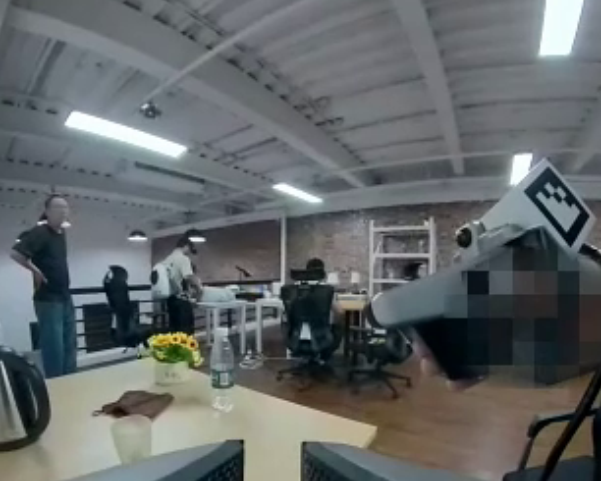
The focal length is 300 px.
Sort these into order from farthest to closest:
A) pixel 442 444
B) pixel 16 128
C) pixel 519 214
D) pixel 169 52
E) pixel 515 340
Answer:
pixel 16 128, pixel 169 52, pixel 442 444, pixel 519 214, pixel 515 340

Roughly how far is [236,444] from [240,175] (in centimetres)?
523.8

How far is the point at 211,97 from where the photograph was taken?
2398mm

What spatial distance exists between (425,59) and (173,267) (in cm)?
298.8

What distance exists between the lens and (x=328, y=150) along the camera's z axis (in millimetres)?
3906

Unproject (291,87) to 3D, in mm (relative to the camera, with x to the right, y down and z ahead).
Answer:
(-65, -1527, 2903)

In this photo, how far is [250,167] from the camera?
16.426ft

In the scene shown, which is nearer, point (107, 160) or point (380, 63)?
point (380, 63)

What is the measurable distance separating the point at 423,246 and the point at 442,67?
10.335 ft

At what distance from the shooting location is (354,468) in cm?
6.8

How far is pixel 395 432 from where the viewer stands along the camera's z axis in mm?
1838

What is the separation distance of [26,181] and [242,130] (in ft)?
11.378

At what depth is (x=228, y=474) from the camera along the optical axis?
0.073 meters

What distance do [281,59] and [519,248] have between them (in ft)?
9.240

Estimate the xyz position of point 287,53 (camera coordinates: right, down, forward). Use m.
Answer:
(-0.079, -1.594, 2.422)

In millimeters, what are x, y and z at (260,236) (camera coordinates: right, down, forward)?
(-768, -88, 5718)

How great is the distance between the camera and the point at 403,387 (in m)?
2.722

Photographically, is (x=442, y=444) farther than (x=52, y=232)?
No

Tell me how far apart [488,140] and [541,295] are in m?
4.203

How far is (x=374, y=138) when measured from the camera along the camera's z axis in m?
3.968

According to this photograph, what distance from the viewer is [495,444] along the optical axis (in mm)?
1604

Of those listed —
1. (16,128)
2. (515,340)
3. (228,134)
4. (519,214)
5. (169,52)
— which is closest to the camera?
(515,340)

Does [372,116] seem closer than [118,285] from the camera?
No
